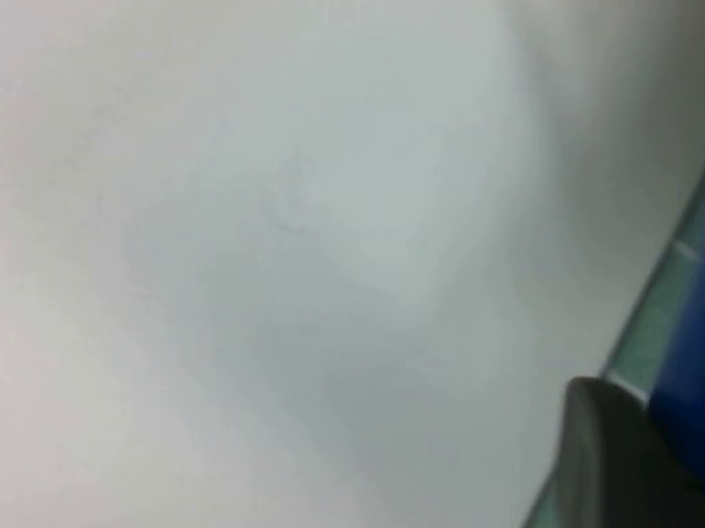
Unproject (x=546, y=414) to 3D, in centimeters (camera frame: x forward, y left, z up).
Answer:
(32.4, -7.9, -6.1)

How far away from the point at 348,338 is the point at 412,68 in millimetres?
94

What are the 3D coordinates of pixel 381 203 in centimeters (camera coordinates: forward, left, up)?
(27.0, -1.0, 2.1)

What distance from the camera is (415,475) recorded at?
32.3cm

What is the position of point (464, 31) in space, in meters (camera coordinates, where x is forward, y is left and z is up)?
(0.271, -0.038, 0.079)

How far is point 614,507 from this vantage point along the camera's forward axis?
0.071m

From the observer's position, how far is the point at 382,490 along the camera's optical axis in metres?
0.314

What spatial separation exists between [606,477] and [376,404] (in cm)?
22.1

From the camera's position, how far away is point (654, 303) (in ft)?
0.954

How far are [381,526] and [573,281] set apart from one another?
12.5 centimetres

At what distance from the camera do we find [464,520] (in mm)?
353

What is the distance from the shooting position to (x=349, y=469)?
29.8 cm

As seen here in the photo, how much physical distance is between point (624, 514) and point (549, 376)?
26.0 centimetres

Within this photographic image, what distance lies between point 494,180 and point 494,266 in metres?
0.037

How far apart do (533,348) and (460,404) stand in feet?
0.122

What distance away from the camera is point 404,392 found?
302mm

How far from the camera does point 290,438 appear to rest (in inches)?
10.95

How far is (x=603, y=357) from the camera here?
0.305 meters
